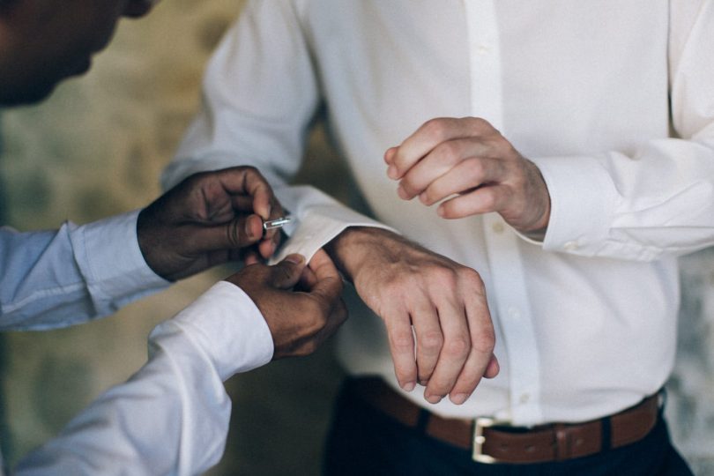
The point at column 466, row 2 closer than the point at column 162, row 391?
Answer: Nope.
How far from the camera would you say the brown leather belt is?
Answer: 109.9 centimeters.
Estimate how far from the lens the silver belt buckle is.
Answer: 110.8 centimeters.
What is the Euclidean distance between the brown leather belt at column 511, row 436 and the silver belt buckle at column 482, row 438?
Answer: 2.9 centimeters.
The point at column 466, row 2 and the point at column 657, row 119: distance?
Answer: 21.2 centimeters.
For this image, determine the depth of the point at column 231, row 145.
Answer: 120.7 centimeters.
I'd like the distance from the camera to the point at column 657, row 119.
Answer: 108.0 centimeters.
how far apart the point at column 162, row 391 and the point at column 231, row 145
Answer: 41.8 centimeters.
